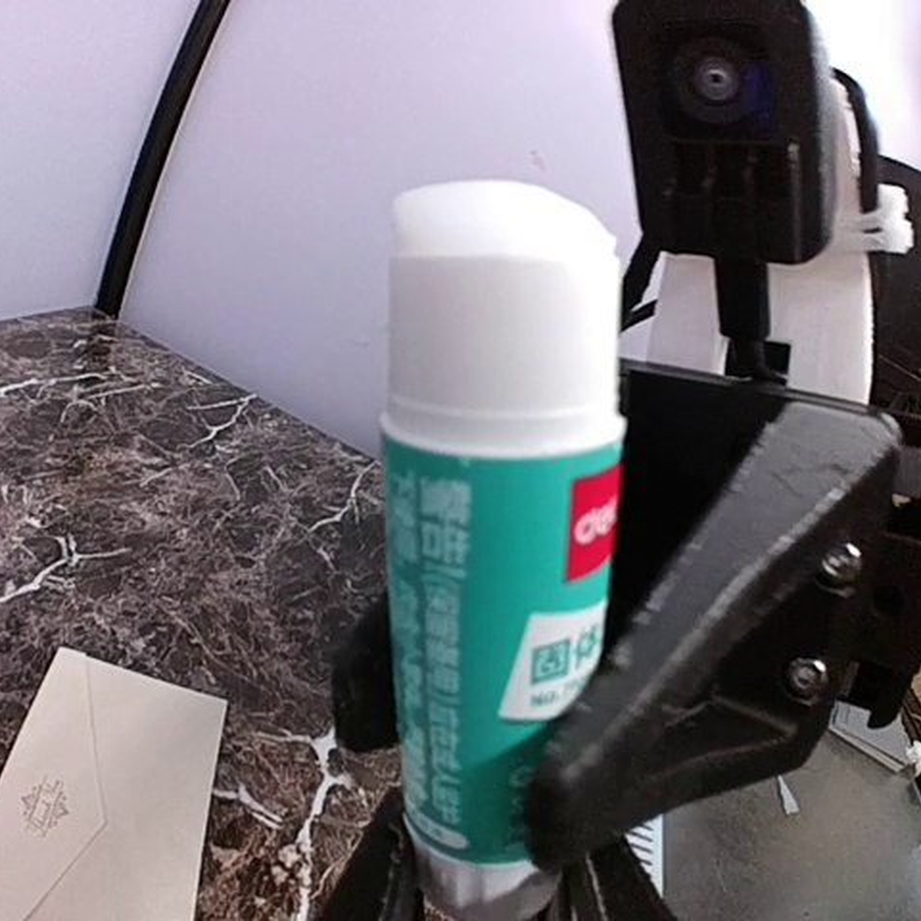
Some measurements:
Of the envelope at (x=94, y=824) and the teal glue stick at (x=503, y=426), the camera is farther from the envelope.
